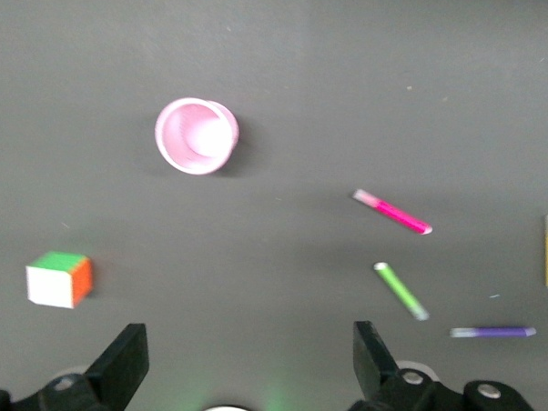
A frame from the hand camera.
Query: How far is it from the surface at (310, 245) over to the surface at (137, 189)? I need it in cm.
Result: Best guess: 28.5 centimetres.
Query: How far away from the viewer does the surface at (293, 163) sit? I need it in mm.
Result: The surface at (293, 163) sits about 527 millimetres away.
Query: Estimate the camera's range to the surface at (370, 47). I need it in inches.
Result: It's about 18.9 inches away.
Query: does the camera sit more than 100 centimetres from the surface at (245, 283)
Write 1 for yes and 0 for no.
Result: 0
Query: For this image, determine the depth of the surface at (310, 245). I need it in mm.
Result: About 564 millimetres.
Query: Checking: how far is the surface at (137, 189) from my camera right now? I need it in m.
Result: 0.542 metres or so.
